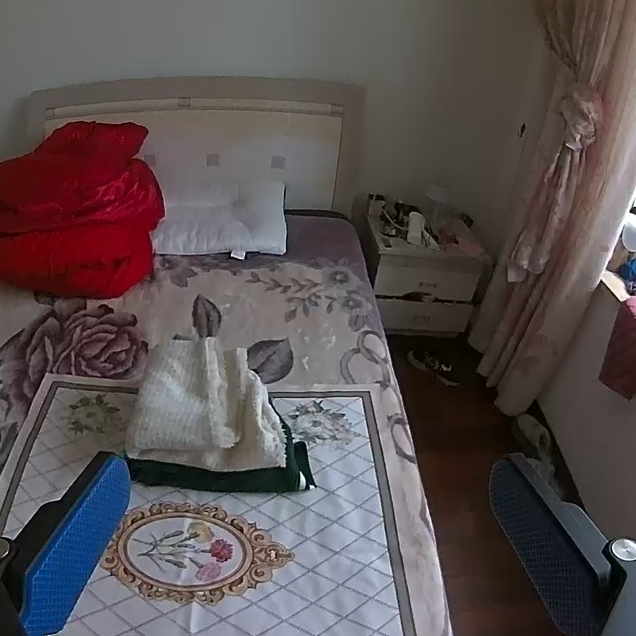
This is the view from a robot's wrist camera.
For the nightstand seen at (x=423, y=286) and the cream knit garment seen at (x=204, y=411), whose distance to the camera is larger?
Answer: The nightstand
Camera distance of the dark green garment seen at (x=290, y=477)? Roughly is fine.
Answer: 93 centimeters
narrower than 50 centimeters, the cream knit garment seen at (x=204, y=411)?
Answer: Yes
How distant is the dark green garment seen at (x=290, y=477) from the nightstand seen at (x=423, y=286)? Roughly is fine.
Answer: 133 centimeters
